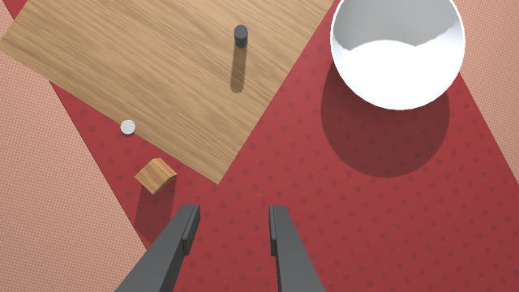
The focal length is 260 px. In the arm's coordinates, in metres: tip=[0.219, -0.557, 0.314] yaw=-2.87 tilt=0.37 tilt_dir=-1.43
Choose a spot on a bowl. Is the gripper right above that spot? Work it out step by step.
Bowl: pixel (397, 49)
Where the gripper would land: (240, 168)
Offset right in the image ≈ 0.221 m
Offset up in the image ≈ 0.170 m
Image right, in the arm's axes = (cos(yaw), sin(yaw)) = (cos(-2.87), sin(-2.87)) = (-0.963, -0.268)
Image up, in the arm's axes = (-sin(yaw), cos(yaw)) = (0.268, -0.963)
Move = offset right · image right + offset up · image up = 0.221 · (-0.963, -0.268) + 0.170 · (0.268, -0.963) = (-0.167, -0.223) m
New position = tip + move = (0.219, -0.557) + (-0.167, -0.223) = (0.052, -0.780) m
Distance to move = √((-0.167)² + (-0.223)²) = 0.279 m
Lined up (within 0.02 m)? 0.279 ≥ 0.02, so no
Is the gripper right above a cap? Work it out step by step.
Cap: pixel (241, 36)
Where the gripper would land: (240, 168)
Offset right in the image ≈ -0.001 m
Offset up in the image ≈ 0.169 m
Image right, in the arm's axes = (cos(yaw), sin(yaw)) = (cos(-2.87), sin(-2.87)) = (-0.963, -0.268)
Image up, in the arm's axes = (-sin(yaw), cos(yaw)) = (0.268, -0.963)
Move = offset right · image right + offset up · image up = -0.001 · (-0.963, -0.268) + 0.169 · (0.268, -0.963) = (0.046, -0.162) m
New position = tip + move = (0.219, -0.557) + (0.046, -0.162) = (0.265, -0.719) m
Distance to move = √(0.046² + (-0.162)²) = 0.168 m
Lined up (within 0.02 m)? 0.168 ≥ 0.02, so no
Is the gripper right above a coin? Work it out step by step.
Coin: pixel (127, 126)
Where the gripper would land: (240, 168)
Offset right in the image ≈ -0.151 m
Offset up in the image ≈ 0.055 m
Image right, in the arm's axes = (cos(yaw), sin(yaw)) = (cos(-2.87), sin(-2.87)) = (-0.963, -0.268)
Image up, in the arm's axes = (-sin(yaw), cos(yaw)) = (0.268, -0.963)
Move = offset right · image right + offset up · image up = -0.151 · (-0.963, -0.268) + 0.055 · (0.268, -0.963) = (0.160, -0.012) m
New position = tip + move = (0.219, -0.557) + (0.160, -0.012) = (0.379, -0.569) m
Distance to move = √(0.160² + (-0.012)²) = 0.160 m
Lined up (within 0.02 m)? 0.160 ≥ 0.02, so no
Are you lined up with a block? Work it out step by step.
Block: pixel (156, 175)
Where the gripper would land: (240, 168)
Offset right in the image ≈ -0.103 m
Offset up in the image ≈ -0.006 m
Image right, in the arm's axes = (cos(yaw), sin(yaw)) = (cos(-2.87), sin(-2.87)) = (-0.963, -0.268)
Image up, in the arm's axes = (-sin(yaw), cos(yaw)) = (0.268, -0.963)
Move = offset right · image right + offset up · image up = -0.103 · (-0.963, -0.268) + (-0.006) · (0.268, -0.963) = (0.098, 0.033) m
New position = tip + move = (0.219, -0.557) + (0.098, 0.033) = (0.317, -0.524) m
Distance to move = √(0.098² + 0.033²) = 0.103 m
Lined up (within 0.02 m)? 0.103 ≥ 0.02, so no
